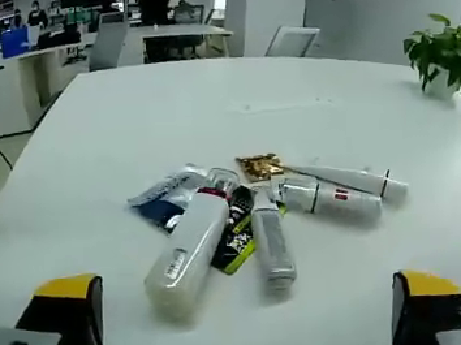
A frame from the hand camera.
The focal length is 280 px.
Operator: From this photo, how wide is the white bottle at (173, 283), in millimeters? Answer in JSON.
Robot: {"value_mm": 41}
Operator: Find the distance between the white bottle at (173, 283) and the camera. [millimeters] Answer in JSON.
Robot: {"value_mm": 190}
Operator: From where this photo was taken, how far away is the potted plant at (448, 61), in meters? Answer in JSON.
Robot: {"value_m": 0.77}
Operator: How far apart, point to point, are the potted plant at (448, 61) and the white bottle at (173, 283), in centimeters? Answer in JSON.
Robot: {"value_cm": 107}
